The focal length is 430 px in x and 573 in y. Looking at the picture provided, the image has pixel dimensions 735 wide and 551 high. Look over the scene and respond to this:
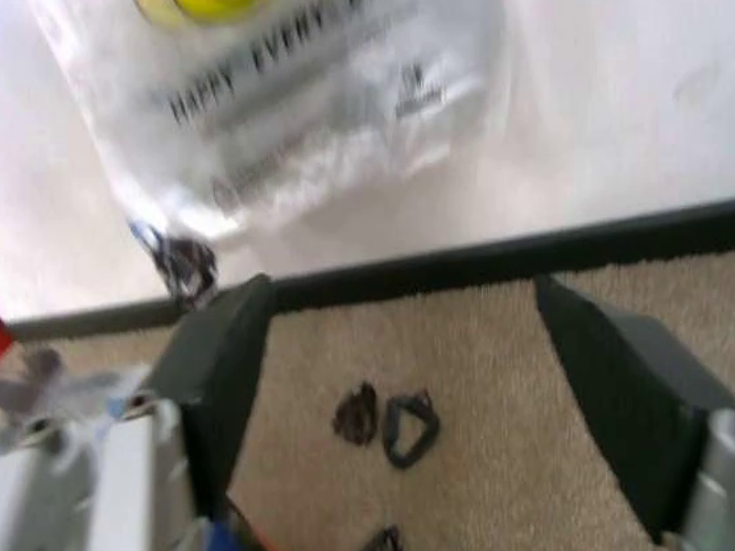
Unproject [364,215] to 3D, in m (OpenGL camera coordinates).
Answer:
(-0.004, 0.052, -0.499)

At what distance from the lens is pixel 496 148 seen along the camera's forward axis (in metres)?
0.421

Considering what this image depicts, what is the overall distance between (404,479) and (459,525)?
67 millimetres

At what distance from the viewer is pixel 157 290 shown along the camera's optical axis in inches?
26.05

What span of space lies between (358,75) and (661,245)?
34.5cm

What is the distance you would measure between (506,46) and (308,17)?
14.3 cm

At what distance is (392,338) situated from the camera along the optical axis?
1.777 feet

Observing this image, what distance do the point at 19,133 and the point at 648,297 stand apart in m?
0.737

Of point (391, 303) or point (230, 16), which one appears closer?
point (230, 16)

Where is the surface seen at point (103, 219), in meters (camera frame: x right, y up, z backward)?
(-0.368, 0.058, -0.586)

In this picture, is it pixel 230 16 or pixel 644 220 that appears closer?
pixel 230 16

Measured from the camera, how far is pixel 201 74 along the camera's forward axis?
340 mm

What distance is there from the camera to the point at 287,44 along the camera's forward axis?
0.325 meters

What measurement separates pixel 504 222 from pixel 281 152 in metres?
0.248

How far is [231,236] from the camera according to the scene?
40.3 cm

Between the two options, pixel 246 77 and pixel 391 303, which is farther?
pixel 391 303

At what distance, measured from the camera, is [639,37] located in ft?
1.124

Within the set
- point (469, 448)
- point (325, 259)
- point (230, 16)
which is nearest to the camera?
point (230, 16)

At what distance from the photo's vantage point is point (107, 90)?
36.6 cm

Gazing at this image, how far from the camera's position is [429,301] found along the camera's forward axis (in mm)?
547

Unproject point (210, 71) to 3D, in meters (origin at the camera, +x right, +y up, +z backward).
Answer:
(-0.124, 0.120, -0.337)

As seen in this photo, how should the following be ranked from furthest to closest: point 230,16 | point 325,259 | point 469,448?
point 325,259, point 469,448, point 230,16

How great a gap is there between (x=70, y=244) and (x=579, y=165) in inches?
27.18
